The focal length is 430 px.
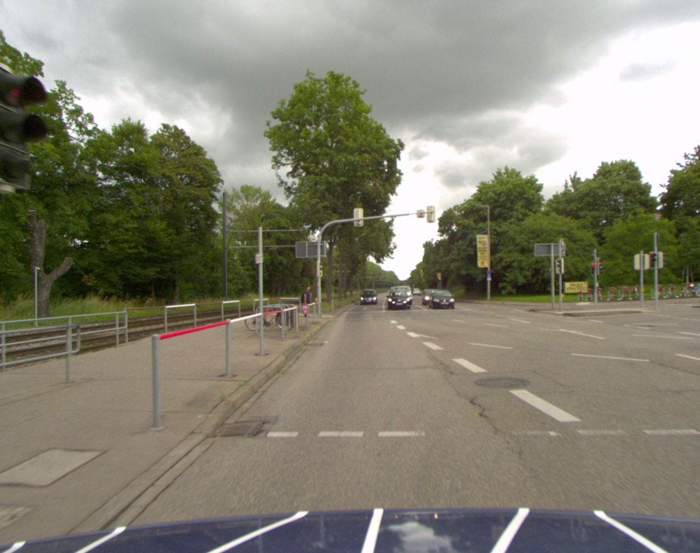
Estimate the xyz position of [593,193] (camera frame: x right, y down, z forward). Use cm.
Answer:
(2882, -977, 4934)

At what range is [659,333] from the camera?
40.1ft

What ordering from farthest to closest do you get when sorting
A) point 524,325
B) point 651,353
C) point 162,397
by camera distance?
point 524,325
point 651,353
point 162,397

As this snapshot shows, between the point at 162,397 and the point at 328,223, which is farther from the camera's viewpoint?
the point at 328,223

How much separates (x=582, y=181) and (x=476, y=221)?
14.0 meters

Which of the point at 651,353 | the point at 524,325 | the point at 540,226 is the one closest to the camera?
the point at 651,353

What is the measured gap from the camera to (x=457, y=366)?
8.21 metres

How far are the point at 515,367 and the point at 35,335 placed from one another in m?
18.2

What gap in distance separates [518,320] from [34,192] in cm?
2777

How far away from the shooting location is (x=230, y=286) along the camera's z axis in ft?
162

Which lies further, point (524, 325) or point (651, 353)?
point (524, 325)

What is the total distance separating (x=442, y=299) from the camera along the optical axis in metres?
30.7

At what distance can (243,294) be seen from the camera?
52.2 m

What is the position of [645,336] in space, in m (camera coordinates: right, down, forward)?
(8.32, 1.71, 11.46)

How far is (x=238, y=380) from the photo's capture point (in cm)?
783

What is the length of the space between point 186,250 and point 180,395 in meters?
28.7

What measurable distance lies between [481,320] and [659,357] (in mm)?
9848

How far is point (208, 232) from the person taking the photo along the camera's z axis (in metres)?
35.5

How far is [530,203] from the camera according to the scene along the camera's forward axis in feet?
167

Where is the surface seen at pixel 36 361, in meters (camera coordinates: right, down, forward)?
(-8.20, 2.26, 11.84)

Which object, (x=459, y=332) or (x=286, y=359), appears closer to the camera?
(x=286, y=359)

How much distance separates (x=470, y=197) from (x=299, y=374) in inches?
2255

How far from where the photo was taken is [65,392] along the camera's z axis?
703 cm
